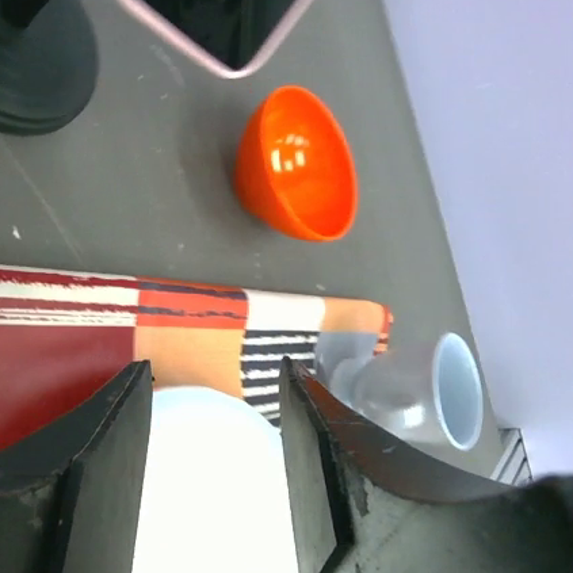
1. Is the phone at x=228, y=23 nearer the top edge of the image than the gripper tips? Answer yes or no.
Yes.
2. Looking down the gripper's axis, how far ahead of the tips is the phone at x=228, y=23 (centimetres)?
10.9 cm.
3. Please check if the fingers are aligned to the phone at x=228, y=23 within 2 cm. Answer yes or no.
No.
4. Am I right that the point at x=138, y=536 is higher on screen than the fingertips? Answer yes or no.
No.
